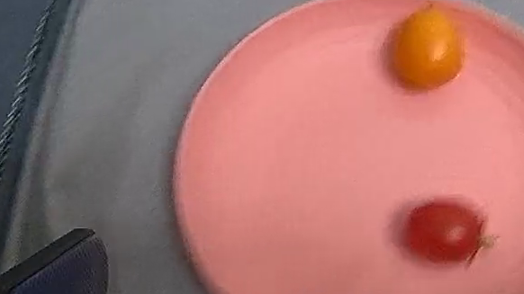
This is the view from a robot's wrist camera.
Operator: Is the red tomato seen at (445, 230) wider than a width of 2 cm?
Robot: Yes.
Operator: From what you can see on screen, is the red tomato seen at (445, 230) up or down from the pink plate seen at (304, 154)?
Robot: down
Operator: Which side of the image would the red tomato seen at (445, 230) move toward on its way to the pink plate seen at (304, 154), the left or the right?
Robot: left
